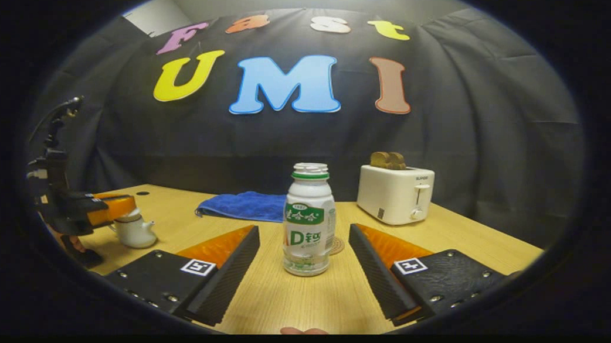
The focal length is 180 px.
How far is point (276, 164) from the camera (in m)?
0.58
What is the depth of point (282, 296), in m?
0.16
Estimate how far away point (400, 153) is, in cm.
54.9
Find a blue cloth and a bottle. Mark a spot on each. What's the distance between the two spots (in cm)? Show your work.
Blue cloth: at (251, 206), depth ≈ 45.0 cm
Bottle: at (308, 204), depth ≈ 18.3 cm
Difference in the image plane ≈ 14.1 cm
Depth difference = 45.0 − 18.3 = 26.7 cm
Straight-line distance = √(difference in the image plane² + depth difference²) = √(14.1² + 26.7²) = 30.2 cm
